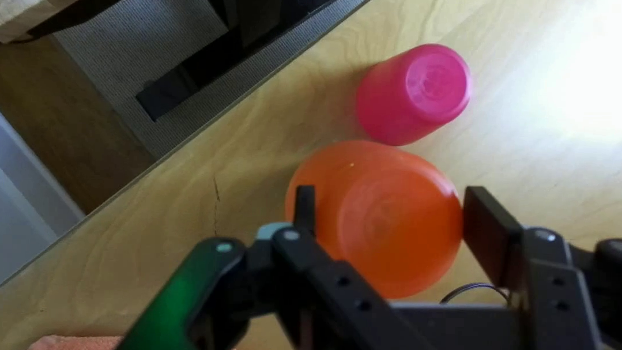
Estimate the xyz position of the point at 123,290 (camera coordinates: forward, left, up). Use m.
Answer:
(0.345, 0.152, -0.094)

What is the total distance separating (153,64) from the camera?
1.093 m

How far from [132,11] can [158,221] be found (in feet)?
3.053

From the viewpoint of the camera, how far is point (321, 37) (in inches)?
14.45

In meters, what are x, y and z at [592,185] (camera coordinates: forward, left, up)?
(0.397, -0.264, -0.010)

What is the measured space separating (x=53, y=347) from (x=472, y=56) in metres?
0.421

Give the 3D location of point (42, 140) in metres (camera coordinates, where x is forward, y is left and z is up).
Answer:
(1.075, 0.684, 0.088)

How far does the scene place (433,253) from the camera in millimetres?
160

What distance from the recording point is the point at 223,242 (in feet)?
0.377

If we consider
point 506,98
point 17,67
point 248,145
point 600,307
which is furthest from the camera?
point 17,67

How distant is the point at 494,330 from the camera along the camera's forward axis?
3.52 inches

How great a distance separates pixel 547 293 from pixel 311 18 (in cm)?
112.5

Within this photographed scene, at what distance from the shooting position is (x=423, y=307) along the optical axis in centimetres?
9.7

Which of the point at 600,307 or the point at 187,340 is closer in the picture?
the point at 187,340

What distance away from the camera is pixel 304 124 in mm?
362

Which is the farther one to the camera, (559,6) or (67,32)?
(67,32)

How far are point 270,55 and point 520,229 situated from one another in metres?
1.057

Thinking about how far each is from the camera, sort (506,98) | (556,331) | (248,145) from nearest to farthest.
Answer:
1. (556,331)
2. (248,145)
3. (506,98)

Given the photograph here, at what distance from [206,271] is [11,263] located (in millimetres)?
871

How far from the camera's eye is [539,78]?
1.275 ft

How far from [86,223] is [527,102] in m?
0.396

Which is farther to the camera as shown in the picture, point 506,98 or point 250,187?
point 506,98

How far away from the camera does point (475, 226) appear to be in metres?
0.152
